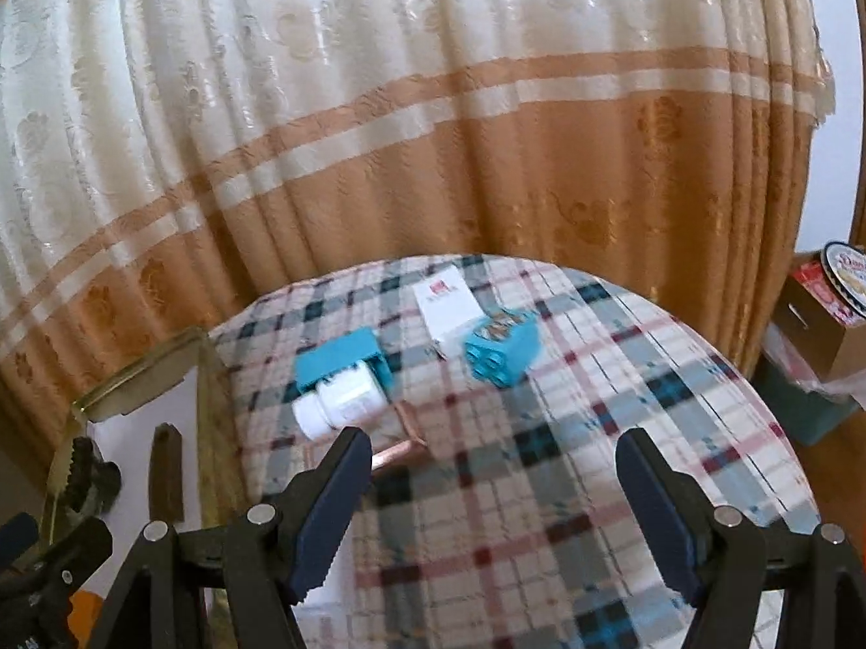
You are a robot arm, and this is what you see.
### I need the width of the teal toy brick at (504,346). Measure in cm.
4.2

### Give me the range from the camera to the teal toy brick at (504,346). Measure in cm.
23.7

